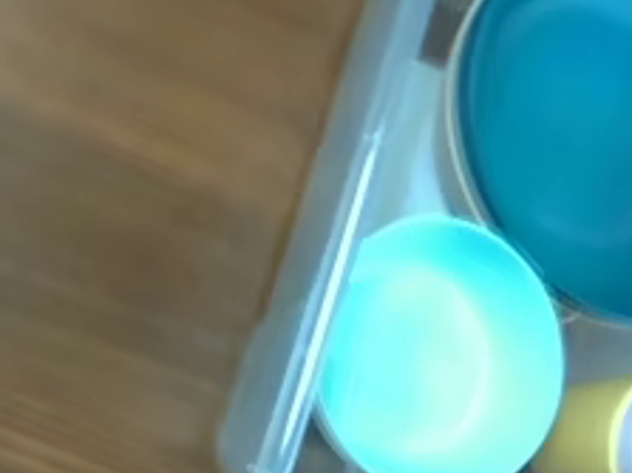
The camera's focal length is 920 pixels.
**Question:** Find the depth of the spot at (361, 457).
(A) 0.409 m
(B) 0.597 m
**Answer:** (A) 0.409 m

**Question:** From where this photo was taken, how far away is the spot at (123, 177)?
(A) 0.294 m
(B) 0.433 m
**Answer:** (B) 0.433 m

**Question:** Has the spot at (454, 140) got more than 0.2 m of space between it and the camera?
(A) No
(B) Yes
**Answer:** (B) Yes

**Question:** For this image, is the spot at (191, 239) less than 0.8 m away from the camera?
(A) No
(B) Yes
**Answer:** (B) Yes

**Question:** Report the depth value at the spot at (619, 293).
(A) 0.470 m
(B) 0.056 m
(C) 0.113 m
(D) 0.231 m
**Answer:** (A) 0.470 m

